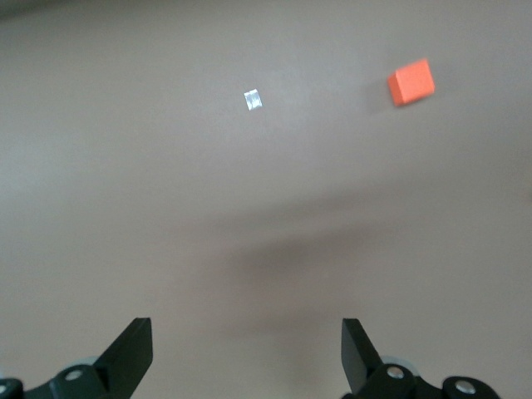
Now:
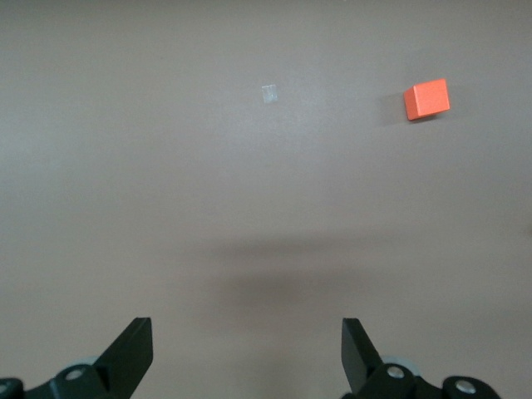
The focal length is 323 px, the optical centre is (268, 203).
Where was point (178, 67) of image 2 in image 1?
[158, 86]
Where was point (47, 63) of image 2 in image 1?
[30, 100]
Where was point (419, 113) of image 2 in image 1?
[404, 99]
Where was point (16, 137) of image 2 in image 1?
[13, 177]
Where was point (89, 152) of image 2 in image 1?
[86, 182]
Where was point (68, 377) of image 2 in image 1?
on the gripper
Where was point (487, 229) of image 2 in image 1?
[486, 202]
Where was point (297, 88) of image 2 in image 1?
[279, 90]
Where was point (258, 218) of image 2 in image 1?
[260, 222]
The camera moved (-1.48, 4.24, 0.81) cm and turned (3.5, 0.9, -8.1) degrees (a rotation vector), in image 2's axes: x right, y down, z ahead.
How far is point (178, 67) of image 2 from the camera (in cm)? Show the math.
Match in image 1: (158, 86)
Lens distortion: small
Without the rotation = (158, 86) rotated by (-3.5, -0.9, 8.1) degrees = (171, 93)
Disparity in y = 93 - 67 = 26 px
Pixels from centre = 93 - 203 = -110 px
Depth = (focal length * move down - pixels from centre * move ahead) / disparity = (323 * 4.24 - (-110) * 0.81) / 26 = (1369.52 - (-89.1)) / 26 = 1458.62 / 26 = 56.1 cm
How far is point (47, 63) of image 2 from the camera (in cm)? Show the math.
Match in image 1: (30, 100)
Lens distortion: small
Without the rotation = (30, 100) rotated by (-3.5, -0.9, 8.1) degrees = (43, 88)
Disparity in y = 88 - 63 = 25 px
Pixels from centre = 88 - 203 = -115 px
Depth = (focal length * move down - pixels from centre * move ahead) / disparity = (323 * 4.24 - (-115) * 0.81) / 25 = (1369.52 - (-93.15)) / 25 = 1462.67 / 25 = 58.5 cm
